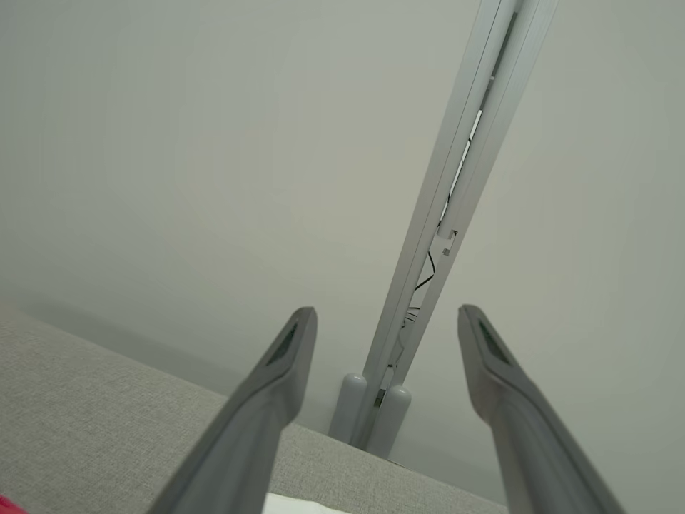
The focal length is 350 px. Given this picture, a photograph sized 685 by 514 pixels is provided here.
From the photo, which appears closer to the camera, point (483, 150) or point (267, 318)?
point (483, 150)

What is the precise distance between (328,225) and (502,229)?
8.86 inches

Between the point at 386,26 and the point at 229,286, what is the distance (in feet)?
1.34

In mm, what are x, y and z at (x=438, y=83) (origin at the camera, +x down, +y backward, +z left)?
(-191, -396, -106)

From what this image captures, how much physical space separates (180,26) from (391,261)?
0.39 meters

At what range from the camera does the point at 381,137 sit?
17.05 inches

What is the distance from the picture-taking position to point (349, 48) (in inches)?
16.42

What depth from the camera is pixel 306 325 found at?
0.10 meters

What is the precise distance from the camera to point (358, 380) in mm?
531

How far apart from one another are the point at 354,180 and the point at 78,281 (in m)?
0.51

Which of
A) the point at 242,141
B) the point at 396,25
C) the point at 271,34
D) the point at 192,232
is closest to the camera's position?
the point at 396,25

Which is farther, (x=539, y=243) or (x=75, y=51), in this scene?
(x=75, y=51)

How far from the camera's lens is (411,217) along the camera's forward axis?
0.45m

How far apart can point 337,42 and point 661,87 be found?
0.34 m

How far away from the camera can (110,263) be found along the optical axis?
61.7 cm

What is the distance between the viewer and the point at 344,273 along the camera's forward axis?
0.50 meters

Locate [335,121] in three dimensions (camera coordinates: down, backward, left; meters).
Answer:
(-0.163, -0.446, 0.008)

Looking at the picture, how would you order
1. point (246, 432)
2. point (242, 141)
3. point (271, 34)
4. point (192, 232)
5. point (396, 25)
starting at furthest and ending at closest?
point (192, 232) → point (242, 141) → point (271, 34) → point (396, 25) → point (246, 432)

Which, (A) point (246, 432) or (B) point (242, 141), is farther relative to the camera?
(B) point (242, 141)

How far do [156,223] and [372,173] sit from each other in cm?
34.9

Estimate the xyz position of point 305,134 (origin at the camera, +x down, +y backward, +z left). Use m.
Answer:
(-0.152, -0.463, 0.045)

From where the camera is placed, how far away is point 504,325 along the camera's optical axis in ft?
1.49

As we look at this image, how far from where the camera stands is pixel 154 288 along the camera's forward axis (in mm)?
606
